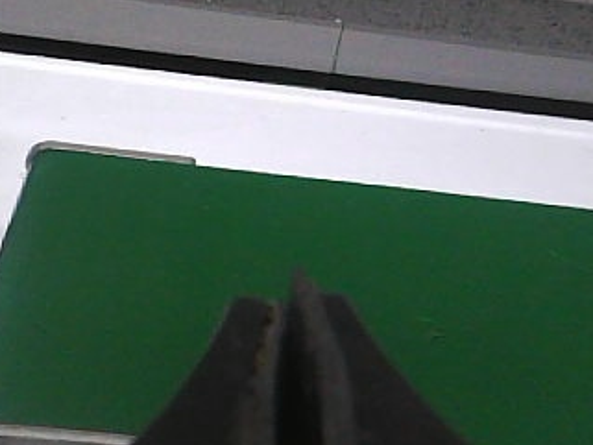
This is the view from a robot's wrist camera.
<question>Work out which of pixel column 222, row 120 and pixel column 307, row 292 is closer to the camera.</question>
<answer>pixel column 307, row 292</answer>
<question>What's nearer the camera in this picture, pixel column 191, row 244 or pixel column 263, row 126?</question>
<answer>pixel column 191, row 244</answer>
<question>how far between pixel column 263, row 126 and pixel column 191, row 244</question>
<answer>18.9 cm</answer>
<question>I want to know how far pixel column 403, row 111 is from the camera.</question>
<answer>60.9 cm</answer>
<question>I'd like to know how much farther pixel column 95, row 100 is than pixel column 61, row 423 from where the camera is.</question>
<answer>23.8 cm</answer>
